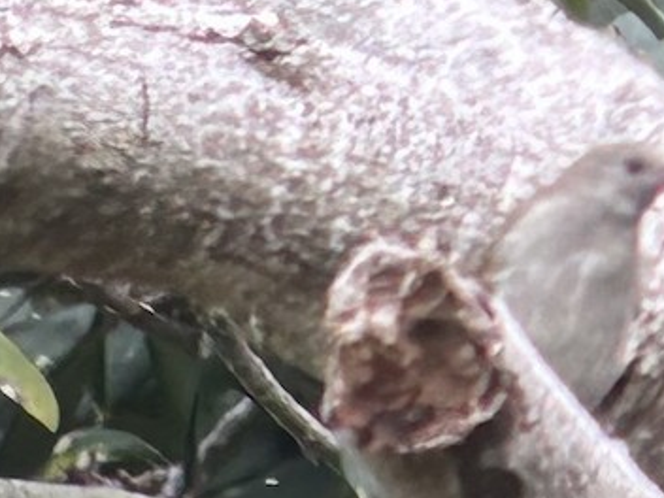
I'm curious how wide the small gray bird @ (581, 265) is. No need to be exact. -> Around 0.05 metres.
I'm curious how wide the knot on branch @ (410, 351) is. No need to be exact. -> Around 0.06 metres.
Which is farther from the spot the photo was taken from, the small gray bird @ (581, 265) or the knot on branch @ (410, 351)? -> The small gray bird.
